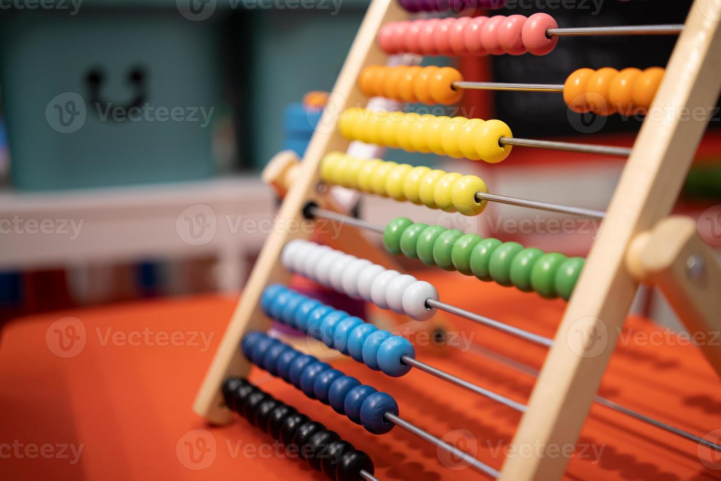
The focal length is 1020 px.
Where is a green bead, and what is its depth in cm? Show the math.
Pixel: (524, 267)
Edge pixels: (518, 287), (530, 247)
Apparent size = √((530 − 518)² + (287 − 247)²) = 42 px
True size ≈ 1.5 cm
Depth = focal length × true size ÷ apparent size = 1020 × 1.5 ÷ 42 = 36.4 cm
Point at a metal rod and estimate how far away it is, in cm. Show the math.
Pixel: (567, 147)
Edge pixels: (498, 140), (630, 153)
Apparent size = √((630 − 498)² + (153 − 140)²) = 133 px
True size ≈ 4.7 cm
Depth = focal length × true size ÷ apparent size = 1020 × 4.7 ÷ 133 = 36.0 cm
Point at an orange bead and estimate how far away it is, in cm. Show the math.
Pixel: (601, 91)
Edge pixels: (598, 115), (603, 67)
Apparent size = √((603 − 598)² + (115 − 67)²) = 48 px
True size ≈ 1.7 cm
Depth = focal length × true size ÷ apparent size = 1020 × 1.7 ÷ 48 = 36.1 cm
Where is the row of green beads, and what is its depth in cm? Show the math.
Pixel: (485, 257)
Edge pixels: (383, 233), (576, 279)
Apparent size = √((576 − 383)² + (279 − 233)²) = 198 px
True size ≈ 7.3 cm
Depth = focal length × true size ÷ apparent size = 1020 × 7.3 ÷ 198 = 37.6 cm
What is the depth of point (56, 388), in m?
0.467
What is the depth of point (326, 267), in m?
0.437
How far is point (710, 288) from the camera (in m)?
0.342
